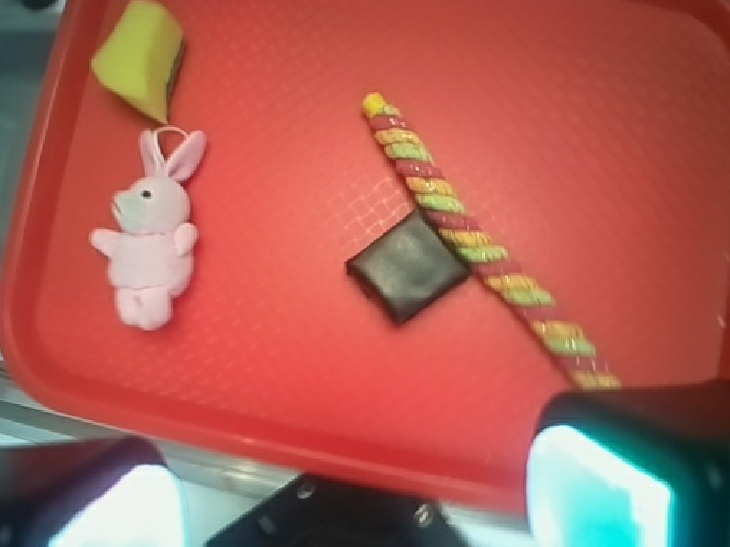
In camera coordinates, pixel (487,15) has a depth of 0.274 meters.
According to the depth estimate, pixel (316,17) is 0.281 meters from the camera.
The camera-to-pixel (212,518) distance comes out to 0.257 meters.
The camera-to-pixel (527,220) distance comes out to 0.260 meters.
